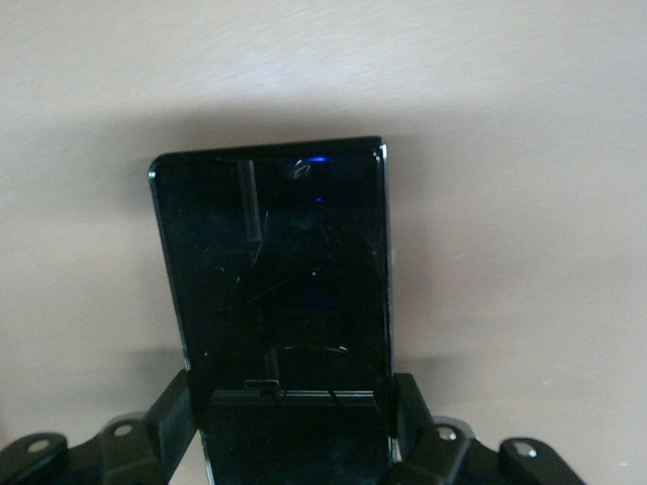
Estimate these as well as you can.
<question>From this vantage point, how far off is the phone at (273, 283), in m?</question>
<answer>That's 0.125 meters.</answer>
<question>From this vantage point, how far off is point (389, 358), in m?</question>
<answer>That's 0.131 meters.</answer>
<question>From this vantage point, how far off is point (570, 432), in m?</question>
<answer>That's 0.166 meters.</answer>
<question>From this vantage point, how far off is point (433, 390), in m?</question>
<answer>That's 0.158 meters.</answer>
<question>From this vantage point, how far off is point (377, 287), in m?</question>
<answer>That's 0.124 meters.</answer>
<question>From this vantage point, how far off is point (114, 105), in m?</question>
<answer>That's 0.122 meters.</answer>
